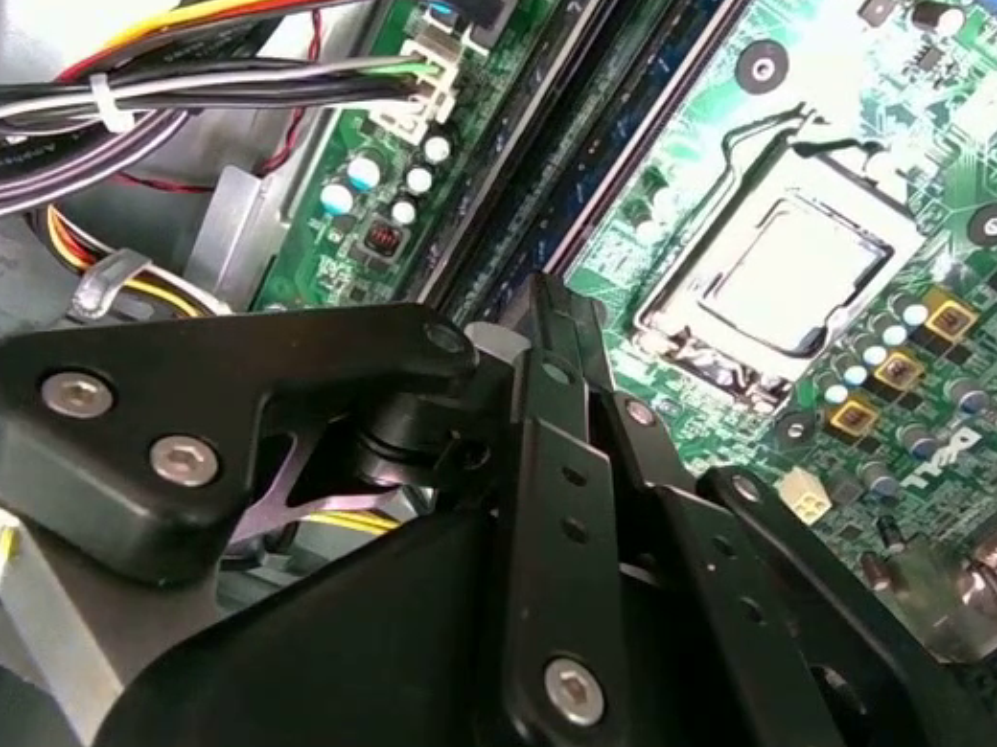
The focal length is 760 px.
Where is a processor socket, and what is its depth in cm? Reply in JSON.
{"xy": [804, 242], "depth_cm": 19.0}
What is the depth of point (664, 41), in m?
0.163
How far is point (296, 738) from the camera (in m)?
0.056
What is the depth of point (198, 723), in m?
0.054
